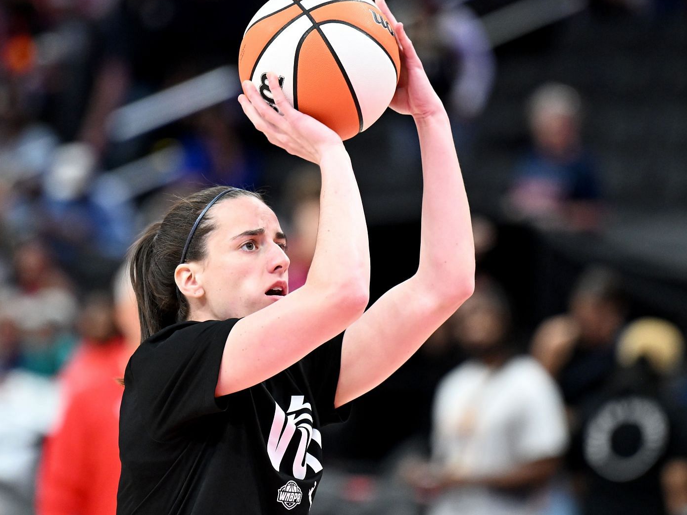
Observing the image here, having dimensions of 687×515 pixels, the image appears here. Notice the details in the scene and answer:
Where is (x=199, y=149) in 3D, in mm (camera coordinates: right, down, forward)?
(-1221, -918, 22599)

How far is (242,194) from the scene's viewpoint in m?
5.63

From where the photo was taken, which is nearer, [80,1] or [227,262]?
[227,262]

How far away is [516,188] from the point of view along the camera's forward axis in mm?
18957

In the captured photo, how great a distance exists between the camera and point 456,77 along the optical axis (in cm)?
2225

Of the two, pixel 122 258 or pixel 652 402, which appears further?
pixel 122 258

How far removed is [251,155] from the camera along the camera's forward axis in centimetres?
2339

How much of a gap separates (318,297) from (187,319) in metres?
0.73

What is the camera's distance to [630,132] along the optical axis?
2229 centimetres

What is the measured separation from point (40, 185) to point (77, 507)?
13.3 metres

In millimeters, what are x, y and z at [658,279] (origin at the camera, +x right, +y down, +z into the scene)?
(2024, 140, 17215)

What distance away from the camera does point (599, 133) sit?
22.4 m

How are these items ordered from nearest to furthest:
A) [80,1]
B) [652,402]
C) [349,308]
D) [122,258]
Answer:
1. [349,308]
2. [652,402]
3. [122,258]
4. [80,1]

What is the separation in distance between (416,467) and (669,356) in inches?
58.4

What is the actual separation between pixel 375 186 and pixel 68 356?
12.4ft

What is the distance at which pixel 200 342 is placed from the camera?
16.8 ft

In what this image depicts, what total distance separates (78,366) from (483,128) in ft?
41.1

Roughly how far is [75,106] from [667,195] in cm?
640

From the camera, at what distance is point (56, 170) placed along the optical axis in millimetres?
22676

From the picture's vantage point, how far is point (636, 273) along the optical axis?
56.7ft

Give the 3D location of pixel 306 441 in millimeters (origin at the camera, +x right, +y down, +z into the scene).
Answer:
(-74, 371, 5377)

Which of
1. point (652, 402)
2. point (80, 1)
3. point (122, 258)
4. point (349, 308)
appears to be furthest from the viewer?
point (80, 1)

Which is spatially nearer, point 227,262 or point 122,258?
point 227,262
